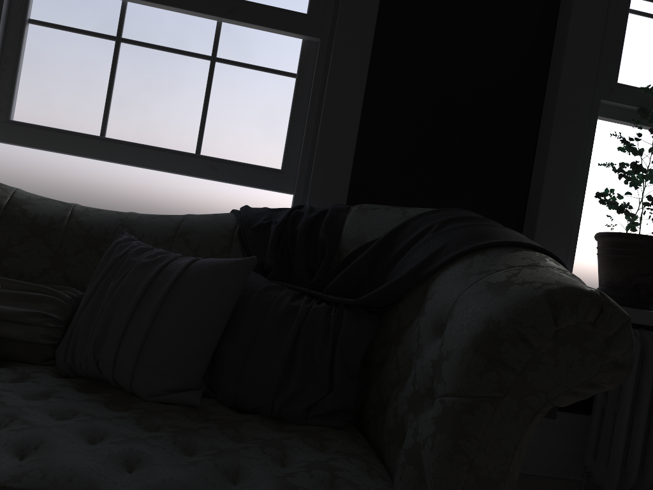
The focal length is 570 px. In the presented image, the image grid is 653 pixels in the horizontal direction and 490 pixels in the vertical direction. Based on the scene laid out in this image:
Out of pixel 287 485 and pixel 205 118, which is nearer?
pixel 287 485

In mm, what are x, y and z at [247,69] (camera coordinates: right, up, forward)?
(-368, 870, 2639)

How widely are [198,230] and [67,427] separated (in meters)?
0.92

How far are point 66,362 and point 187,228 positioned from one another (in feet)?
2.03

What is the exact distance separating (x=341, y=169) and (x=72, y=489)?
185 centimetres

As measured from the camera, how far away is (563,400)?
43.8 inches

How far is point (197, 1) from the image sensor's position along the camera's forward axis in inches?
99.5

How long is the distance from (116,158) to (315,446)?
5.63ft

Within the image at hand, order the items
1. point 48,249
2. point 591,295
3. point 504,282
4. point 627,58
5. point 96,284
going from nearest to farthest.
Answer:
point 591,295
point 504,282
point 96,284
point 48,249
point 627,58

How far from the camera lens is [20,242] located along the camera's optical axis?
190cm

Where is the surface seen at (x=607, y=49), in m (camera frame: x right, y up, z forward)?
(1.38, 1.02, 2.78)

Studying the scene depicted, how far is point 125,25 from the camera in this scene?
256 cm

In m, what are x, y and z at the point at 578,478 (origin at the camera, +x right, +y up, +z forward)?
(1.28, -1.13, 2.88)

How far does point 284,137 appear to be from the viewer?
8.75 feet

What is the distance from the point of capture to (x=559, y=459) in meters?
2.87

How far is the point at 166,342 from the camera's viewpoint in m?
1.56

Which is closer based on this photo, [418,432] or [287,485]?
[287,485]

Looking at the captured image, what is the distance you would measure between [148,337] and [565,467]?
232 cm

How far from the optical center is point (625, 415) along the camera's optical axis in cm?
254

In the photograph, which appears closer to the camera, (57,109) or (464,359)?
(464,359)

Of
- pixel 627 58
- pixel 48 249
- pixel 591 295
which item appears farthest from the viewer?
pixel 627 58

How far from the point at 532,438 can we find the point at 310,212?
176 centimetres

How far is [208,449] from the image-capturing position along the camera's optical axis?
4.19 ft
